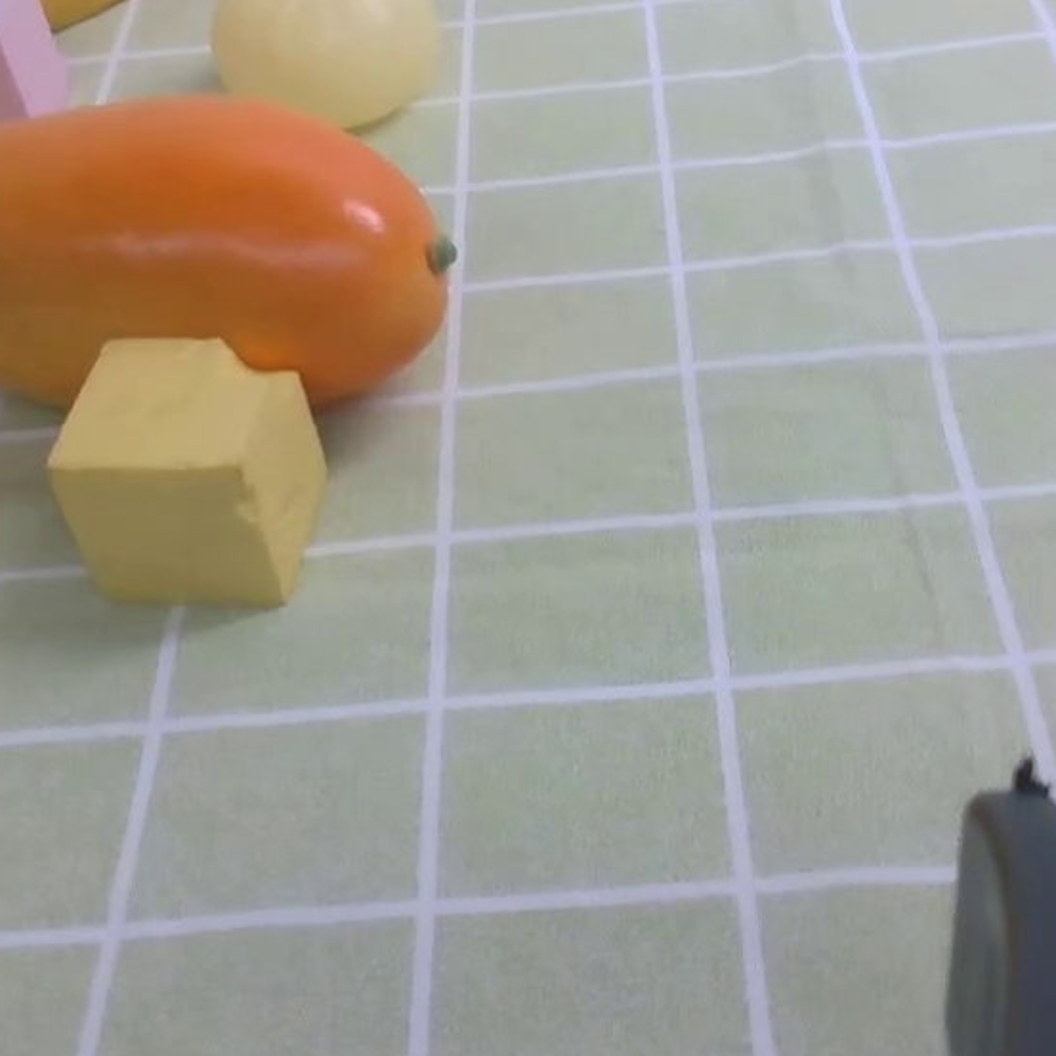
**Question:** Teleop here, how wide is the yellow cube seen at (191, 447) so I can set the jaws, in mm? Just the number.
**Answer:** 51

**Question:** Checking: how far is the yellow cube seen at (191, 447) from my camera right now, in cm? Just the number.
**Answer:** 29.3

